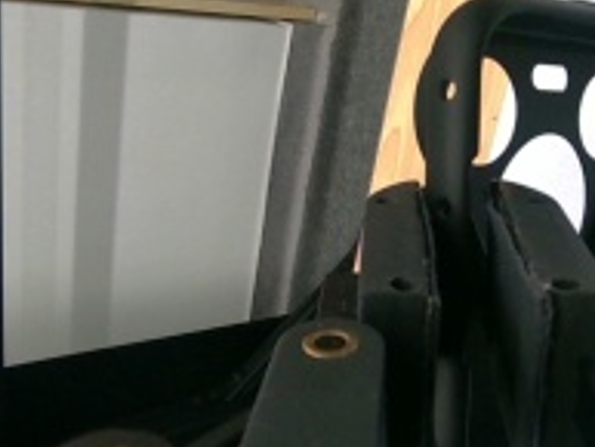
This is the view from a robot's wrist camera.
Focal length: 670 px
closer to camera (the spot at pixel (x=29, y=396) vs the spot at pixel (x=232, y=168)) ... spot at pixel (x=29, y=396)
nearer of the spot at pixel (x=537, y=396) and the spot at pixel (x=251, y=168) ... spot at pixel (x=537, y=396)
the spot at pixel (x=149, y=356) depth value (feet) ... 4.1
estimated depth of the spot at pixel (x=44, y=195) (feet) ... 4.2
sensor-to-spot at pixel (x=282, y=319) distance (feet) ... 4.7
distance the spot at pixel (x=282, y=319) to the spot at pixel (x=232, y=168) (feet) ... 1.1
